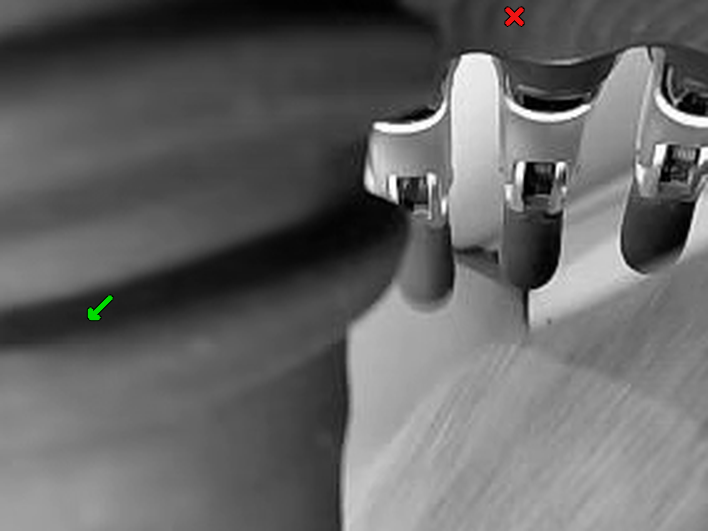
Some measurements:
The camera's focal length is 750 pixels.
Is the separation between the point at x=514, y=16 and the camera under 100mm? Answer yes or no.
Yes
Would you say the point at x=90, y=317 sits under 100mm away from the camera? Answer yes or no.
Yes
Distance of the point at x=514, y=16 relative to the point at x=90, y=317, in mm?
About 49mm, straight-line.
